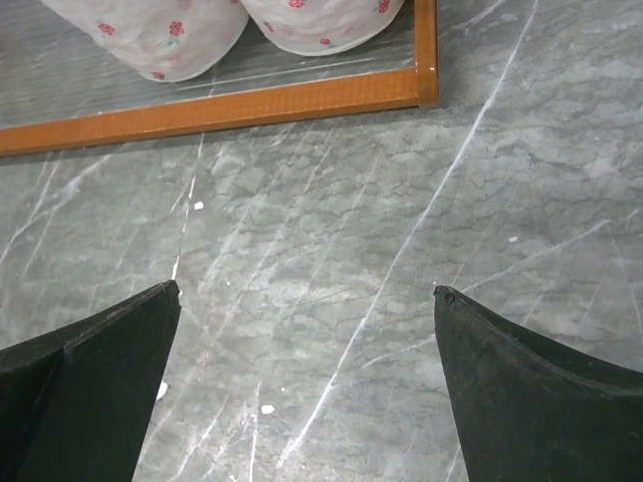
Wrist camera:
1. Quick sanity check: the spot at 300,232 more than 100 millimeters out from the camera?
Yes
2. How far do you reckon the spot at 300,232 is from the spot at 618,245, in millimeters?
173 millimeters
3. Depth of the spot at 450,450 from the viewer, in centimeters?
22.7 centimeters
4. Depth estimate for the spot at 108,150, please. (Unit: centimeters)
34.0 centimeters
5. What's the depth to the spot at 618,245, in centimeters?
22.1 centimeters
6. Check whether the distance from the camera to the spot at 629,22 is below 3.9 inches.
No
